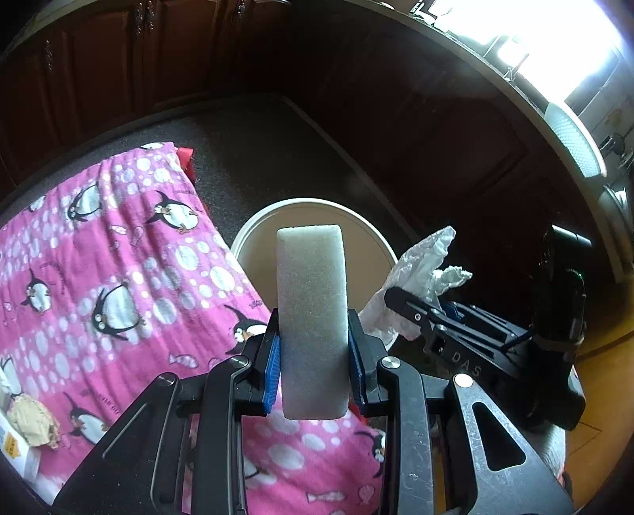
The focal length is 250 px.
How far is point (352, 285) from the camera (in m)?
0.497
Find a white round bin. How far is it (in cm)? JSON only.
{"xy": [371, 258], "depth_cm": 43.0}
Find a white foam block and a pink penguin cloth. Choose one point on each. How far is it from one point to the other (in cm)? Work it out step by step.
White foam block: pixel (311, 263), depth ≈ 10.3 cm
Pink penguin cloth: pixel (122, 285), depth ≈ 16.6 cm
Offset across the image ≈ 16.9 cm
Depth offset = 16.6 - 10.3 = 6.3 cm
Total distance = √(offset across the image² + depth offset²) = √(16.9² + 6.3²) = 18.0 cm
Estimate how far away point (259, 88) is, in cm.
113.5
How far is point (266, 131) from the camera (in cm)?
111.6
